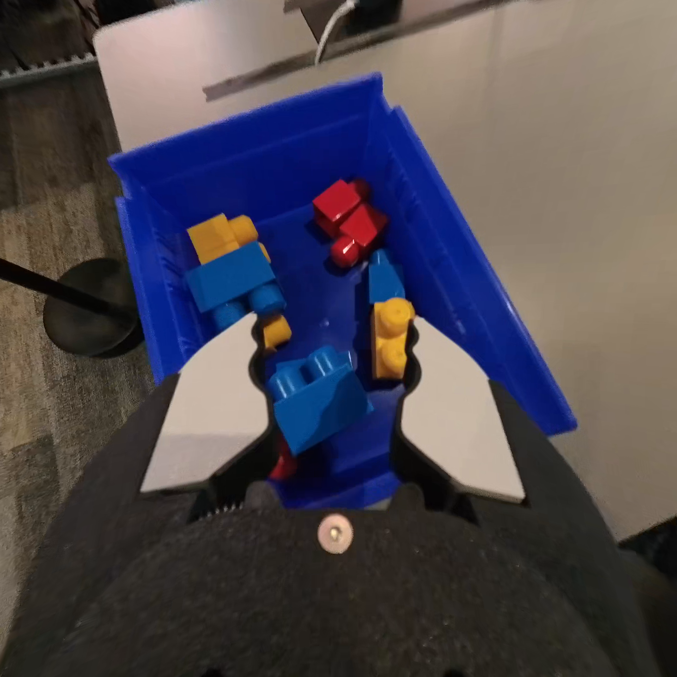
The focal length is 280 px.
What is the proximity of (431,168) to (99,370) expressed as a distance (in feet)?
4.223

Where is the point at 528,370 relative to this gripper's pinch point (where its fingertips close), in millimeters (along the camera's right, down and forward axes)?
(115, 29, 27)

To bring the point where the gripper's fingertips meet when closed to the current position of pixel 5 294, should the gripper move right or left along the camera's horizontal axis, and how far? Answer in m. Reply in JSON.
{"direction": "left", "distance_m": 1.307}

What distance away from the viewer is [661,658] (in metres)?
0.248

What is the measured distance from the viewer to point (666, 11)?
356mm

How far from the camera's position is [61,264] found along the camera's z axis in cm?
113.1

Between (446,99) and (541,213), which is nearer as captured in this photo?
(541,213)

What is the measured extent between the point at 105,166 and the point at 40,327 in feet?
2.381

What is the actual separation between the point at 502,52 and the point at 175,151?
1.350 feet

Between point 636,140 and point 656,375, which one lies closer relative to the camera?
point 656,375

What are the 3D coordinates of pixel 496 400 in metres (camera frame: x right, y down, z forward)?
(0.046, 0.018, 0.082)

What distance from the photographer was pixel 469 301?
20.1 centimetres

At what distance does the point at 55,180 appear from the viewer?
4.003 ft

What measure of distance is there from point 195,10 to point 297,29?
0.478 ft

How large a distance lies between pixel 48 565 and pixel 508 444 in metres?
0.095

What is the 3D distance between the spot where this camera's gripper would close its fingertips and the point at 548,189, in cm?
31.6

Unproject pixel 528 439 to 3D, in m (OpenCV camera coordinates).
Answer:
(0.048, 0.025, 0.072)

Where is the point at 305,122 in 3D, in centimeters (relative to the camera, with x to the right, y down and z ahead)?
(-2.7, -17.4, 22.9)

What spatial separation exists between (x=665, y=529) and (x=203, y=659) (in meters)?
0.525

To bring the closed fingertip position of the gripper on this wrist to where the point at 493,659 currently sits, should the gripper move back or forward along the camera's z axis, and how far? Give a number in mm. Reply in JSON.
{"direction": "back", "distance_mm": 106}

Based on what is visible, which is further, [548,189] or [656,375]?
[548,189]

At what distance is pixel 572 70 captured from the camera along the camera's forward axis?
34.0cm

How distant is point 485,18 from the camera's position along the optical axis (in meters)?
0.363

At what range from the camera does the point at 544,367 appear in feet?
0.532

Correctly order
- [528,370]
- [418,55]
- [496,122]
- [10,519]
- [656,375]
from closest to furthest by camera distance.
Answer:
[528,370]
[656,375]
[496,122]
[418,55]
[10,519]

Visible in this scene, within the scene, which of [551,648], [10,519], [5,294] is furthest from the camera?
[5,294]

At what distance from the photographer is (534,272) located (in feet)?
0.933
